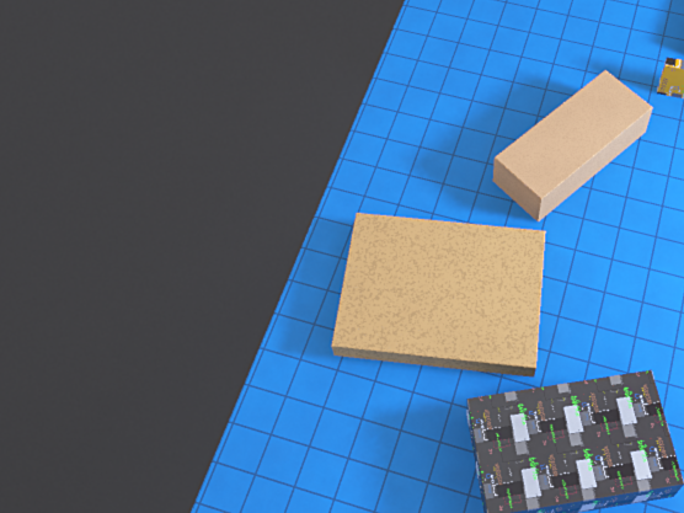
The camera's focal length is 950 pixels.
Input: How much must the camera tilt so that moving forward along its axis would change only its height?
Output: about 27°
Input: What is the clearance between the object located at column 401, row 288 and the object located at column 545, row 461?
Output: about 27 millimeters
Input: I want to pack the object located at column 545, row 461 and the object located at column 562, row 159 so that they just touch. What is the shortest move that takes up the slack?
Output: about 201 millimeters
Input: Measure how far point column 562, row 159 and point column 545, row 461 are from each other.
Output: about 328 millimeters
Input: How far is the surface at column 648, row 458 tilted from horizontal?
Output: about 0°
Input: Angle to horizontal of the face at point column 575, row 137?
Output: about 0°
